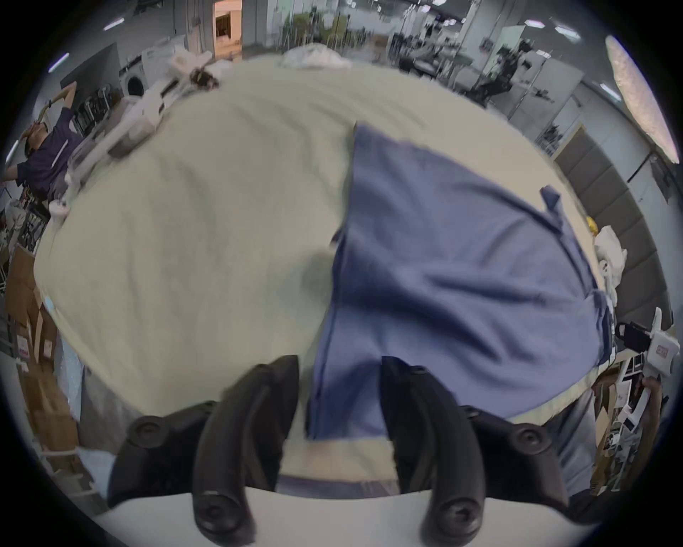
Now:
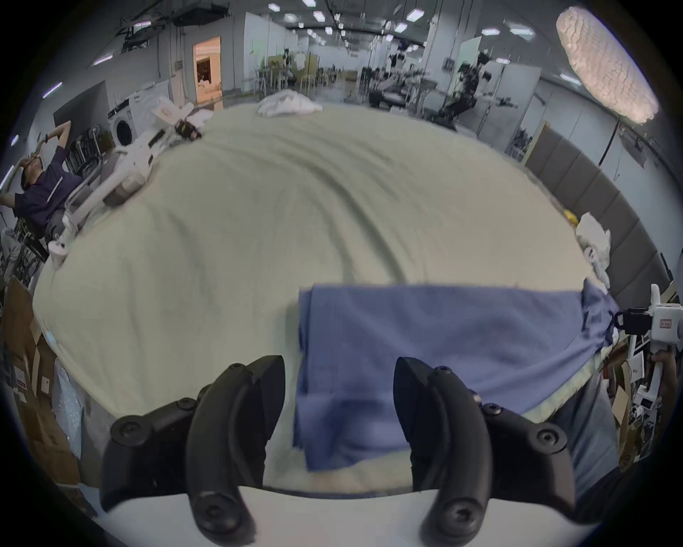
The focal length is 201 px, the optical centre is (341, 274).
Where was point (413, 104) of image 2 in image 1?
[445, 77]
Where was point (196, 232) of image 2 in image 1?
[207, 181]
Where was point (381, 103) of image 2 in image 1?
[411, 70]
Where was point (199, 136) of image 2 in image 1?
[215, 85]
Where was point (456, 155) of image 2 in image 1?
[490, 134]
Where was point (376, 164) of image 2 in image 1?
[409, 127]
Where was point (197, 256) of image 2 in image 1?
[207, 208]
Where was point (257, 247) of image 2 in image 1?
[275, 200]
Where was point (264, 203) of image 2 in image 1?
[285, 153]
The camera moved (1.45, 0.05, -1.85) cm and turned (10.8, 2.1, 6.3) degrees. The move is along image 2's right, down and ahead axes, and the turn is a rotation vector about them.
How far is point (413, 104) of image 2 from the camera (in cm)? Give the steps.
Same point in image 1: (445, 77)
Lens distortion: too large to triangulate
Depth by eye: about 287.2 cm
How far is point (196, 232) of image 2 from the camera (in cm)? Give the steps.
Same point in image 1: (207, 181)
Lens distortion: too large to triangulate
Depth by eye: about 20.0 cm
